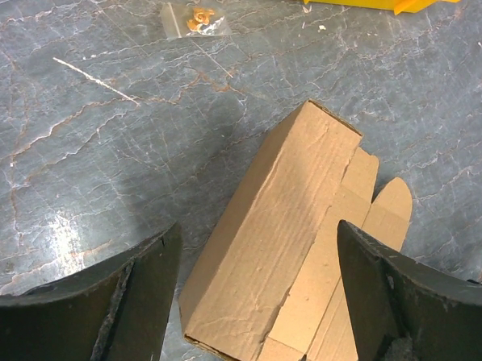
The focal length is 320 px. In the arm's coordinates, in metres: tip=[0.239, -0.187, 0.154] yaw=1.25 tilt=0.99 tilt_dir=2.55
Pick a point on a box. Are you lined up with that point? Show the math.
Box: pixel (234, 295)
Where the gripper would land if lowered vertically: (198, 222)
Offset right in the picture ≈ 0.006 m
Offset up in the picture ≈ -0.043 m
Picture right, in the arm's axes = (cos(yaw), sin(yaw)) = (cos(1.25), sin(1.25)) = (0.315, 0.949)
Picture up, in the arm's axes = (-sin(yaw), cos(yaw)) = (-0.949, 0.315)
Move = offset right × picture right + offset up × picture up = 0.006 × (0.315, 0.949) + (-0.043) × (-0.949, 0.315) = (0.043, -0.008) m
New position = tip + move = (0.239, -0.187) + (0.043, -0.008) = (0.282, -0.195) m
Distance to move = √(0.043² + (-0.008)²) = 0.044 m
Lined up (within 0.02 m)? 0.044 ≥ 0.02, so no
